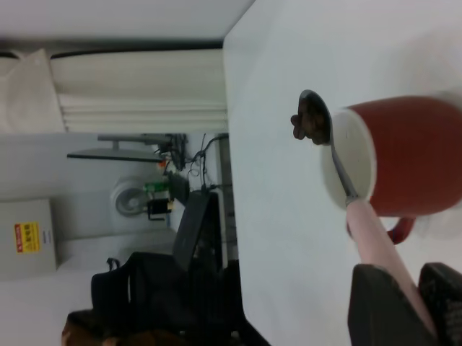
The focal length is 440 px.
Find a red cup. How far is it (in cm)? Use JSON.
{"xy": [398, 144], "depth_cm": 28.7}
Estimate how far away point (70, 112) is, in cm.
85.1
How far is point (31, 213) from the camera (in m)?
2.696
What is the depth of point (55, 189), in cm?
276.5
